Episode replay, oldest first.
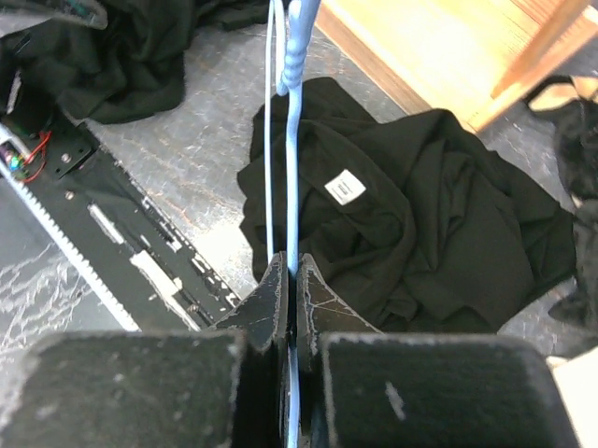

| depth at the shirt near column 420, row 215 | 36 cm |
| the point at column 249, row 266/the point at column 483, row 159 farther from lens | the point at column 249, row 266 |
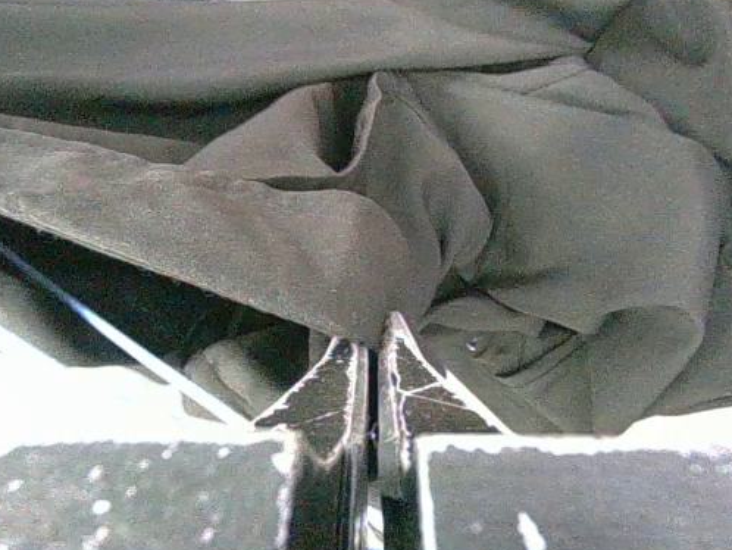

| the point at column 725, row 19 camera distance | 26 cm |
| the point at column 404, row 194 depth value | 26 cm |
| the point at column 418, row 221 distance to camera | 27 cm |
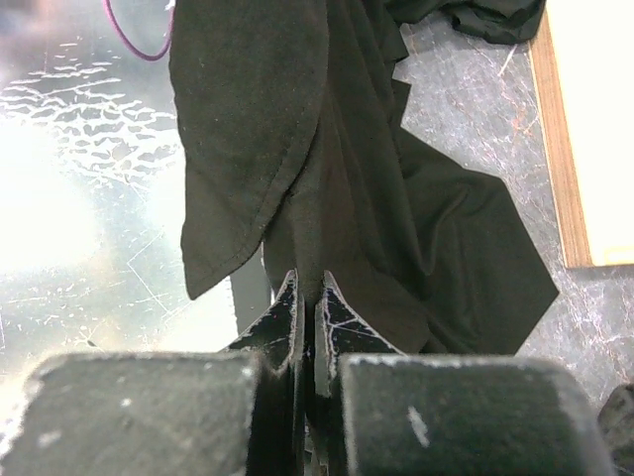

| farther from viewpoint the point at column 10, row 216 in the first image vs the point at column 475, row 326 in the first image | the point at column 10, row 216 in the first image |
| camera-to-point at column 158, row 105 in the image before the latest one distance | 27 cm |
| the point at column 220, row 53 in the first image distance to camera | 52 cm |
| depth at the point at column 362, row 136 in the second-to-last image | 25 cm |
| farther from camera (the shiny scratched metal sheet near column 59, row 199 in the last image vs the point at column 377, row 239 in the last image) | the shiny scratched metal sheet near column 59, row 199 in the last image |
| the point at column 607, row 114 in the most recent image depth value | 52 cm |
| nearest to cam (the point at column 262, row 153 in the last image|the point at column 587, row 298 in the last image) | the point at column 262, row 153 in the last image |
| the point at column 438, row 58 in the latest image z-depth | 54 cm |
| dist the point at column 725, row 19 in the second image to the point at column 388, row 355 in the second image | 27 cm |
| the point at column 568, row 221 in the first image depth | 42 cm |
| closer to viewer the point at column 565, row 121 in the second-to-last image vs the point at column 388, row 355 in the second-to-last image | the point at column 388, row 355 in the second-to-last image |
